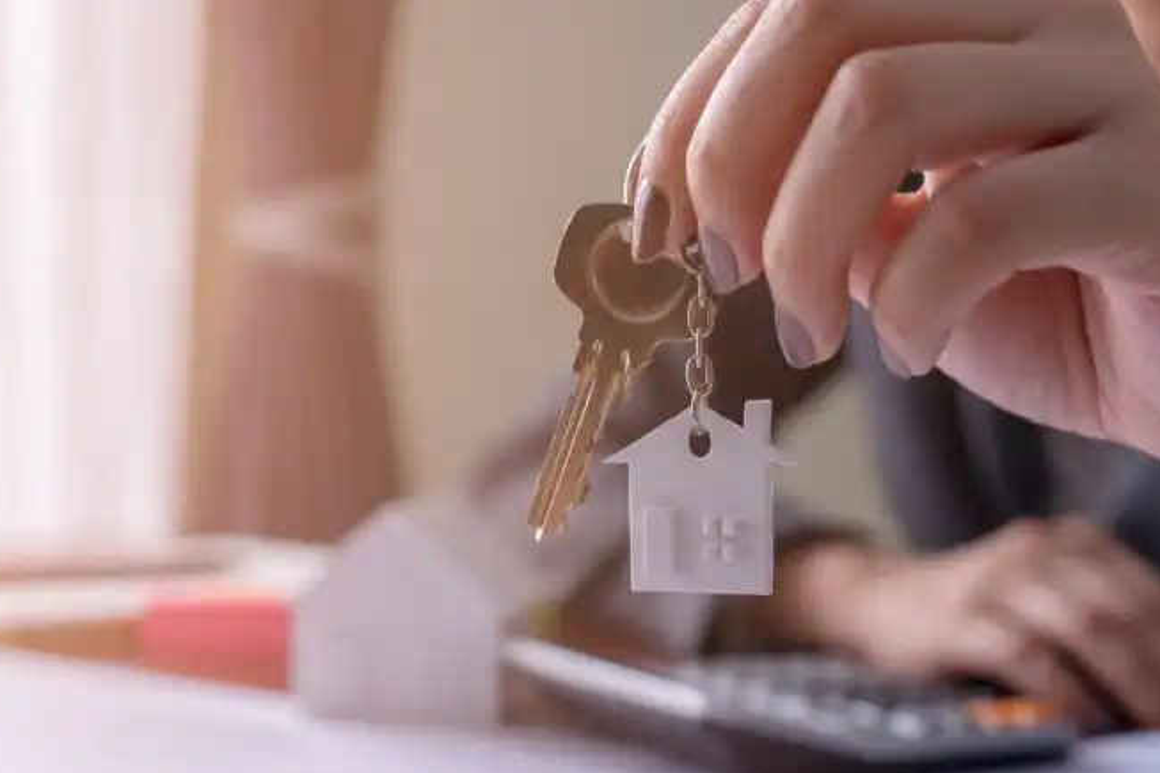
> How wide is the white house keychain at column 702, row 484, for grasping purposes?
0.027 metres
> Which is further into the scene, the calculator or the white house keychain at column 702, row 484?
The calculator
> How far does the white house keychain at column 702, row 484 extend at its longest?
0.059 metres
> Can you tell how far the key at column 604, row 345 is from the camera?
0.374 metres
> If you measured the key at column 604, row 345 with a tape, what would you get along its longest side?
0.058 metres
